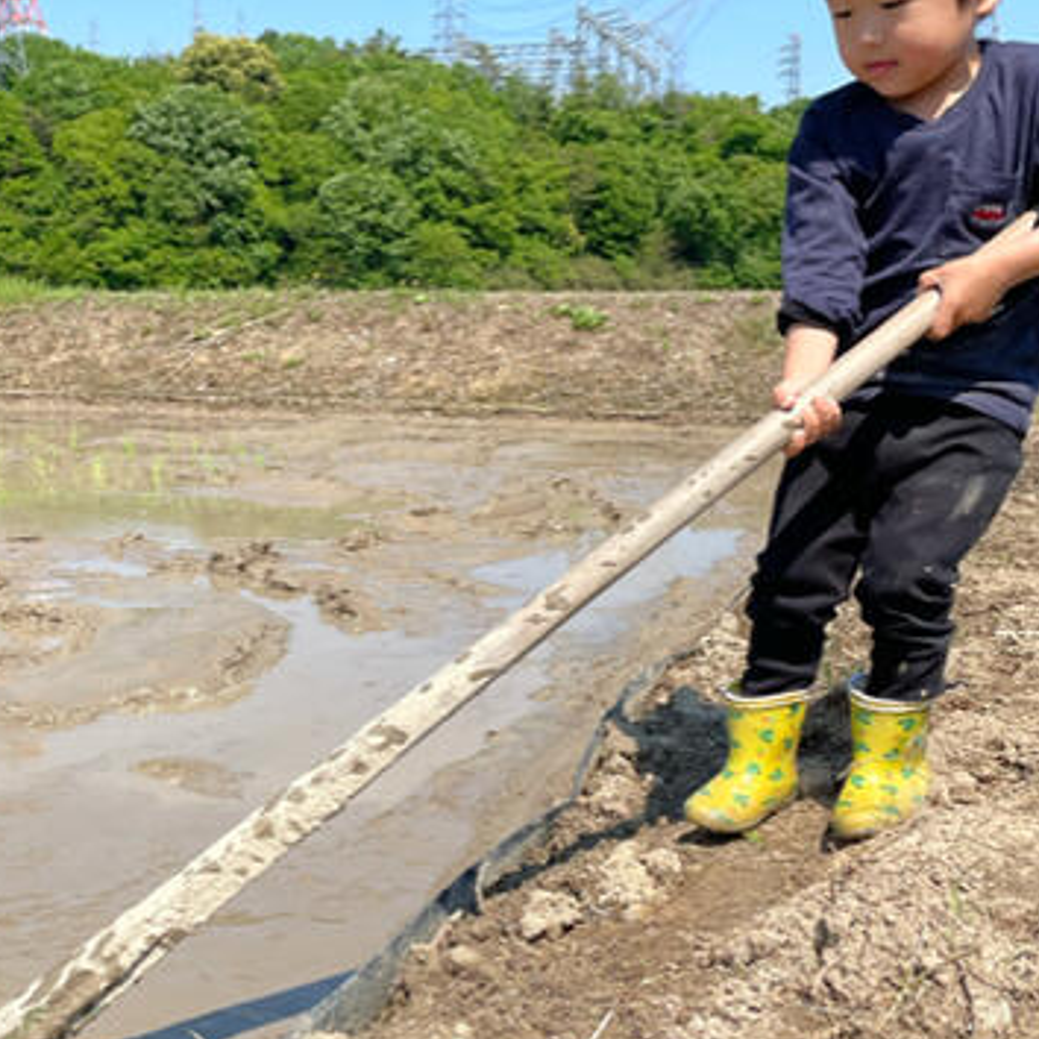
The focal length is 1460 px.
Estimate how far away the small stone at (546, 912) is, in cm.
265.6
